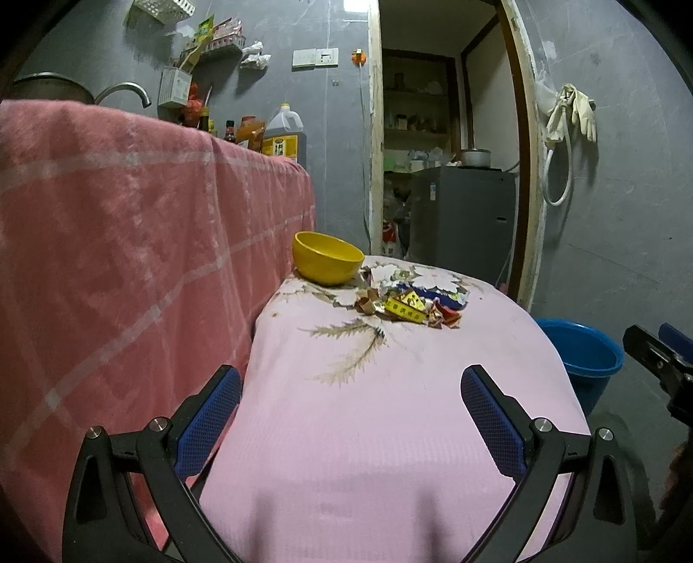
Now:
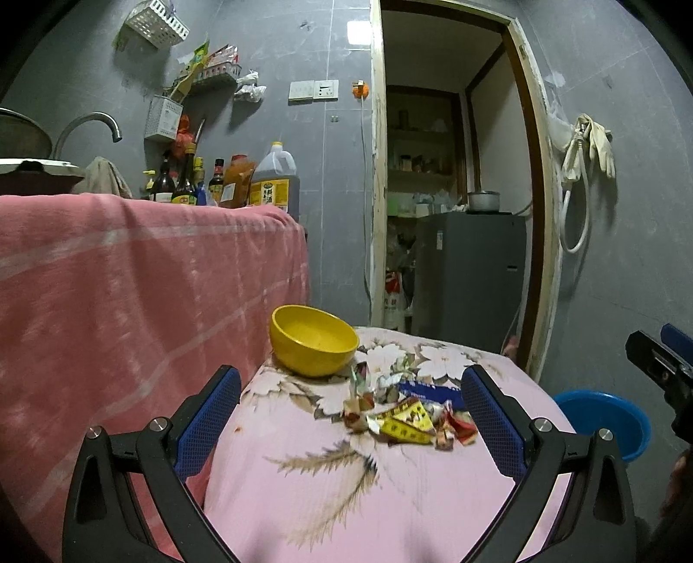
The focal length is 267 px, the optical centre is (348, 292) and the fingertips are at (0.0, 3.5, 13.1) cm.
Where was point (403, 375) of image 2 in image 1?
[401, 281]
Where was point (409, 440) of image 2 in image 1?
[408, 318]
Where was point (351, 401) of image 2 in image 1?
[361, 292]
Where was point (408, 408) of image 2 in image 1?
[405, 296]
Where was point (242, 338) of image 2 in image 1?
[272, 252]
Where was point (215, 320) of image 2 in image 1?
[258, 231]
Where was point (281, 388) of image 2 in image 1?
[305, 289]
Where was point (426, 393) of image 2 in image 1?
[419, 292]
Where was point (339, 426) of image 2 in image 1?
[352, 311]
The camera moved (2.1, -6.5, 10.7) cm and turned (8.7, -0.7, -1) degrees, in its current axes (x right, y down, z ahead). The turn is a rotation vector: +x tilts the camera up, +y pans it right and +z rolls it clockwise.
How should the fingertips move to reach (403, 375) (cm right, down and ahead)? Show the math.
Same point in image 1: (401, 281)
Lens distortion: too large to triangulate
Depth ≈ 36.4 cm
Right of the camera ≈ 8.0 cm
Down from the camera ≈ 12.0 cm
Offset = (right, down, depth) − fingertips = (8.0, 12.0, 36.4) − (0.0, 3.5, 13.1) = (8.0, 8.5, 23.3) cm
Would closing now pinch that exact spot? no
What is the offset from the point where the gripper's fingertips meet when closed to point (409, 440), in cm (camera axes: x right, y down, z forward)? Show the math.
Same point in image 1: (408, 318)
Lens distortion: too large to triangulate
Depth ≈ 24.7 cm
Right of the camera ≈ 6.6 cm
Down from the camera ≈ 15.8 cm
Offset = (right, down, depth) − fingertips = (6.6, 15.8, 24.7) − (0.0, 3.5, 13.1) = (6.6, 12.3, 11.6) cm
Would closing now pinch that exact spot? no
